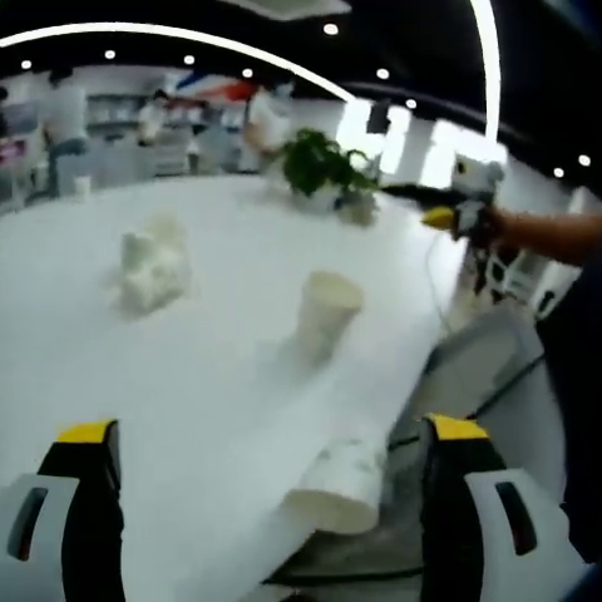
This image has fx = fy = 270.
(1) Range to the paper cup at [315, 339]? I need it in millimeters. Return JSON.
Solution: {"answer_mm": 308}
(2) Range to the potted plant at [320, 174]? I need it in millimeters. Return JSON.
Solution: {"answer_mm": 817}
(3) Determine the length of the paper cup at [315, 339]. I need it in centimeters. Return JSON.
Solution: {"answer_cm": 10.3}
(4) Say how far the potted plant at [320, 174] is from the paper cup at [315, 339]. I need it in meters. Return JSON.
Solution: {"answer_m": 0.719}
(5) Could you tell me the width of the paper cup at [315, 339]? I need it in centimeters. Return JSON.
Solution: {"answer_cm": 5.6}
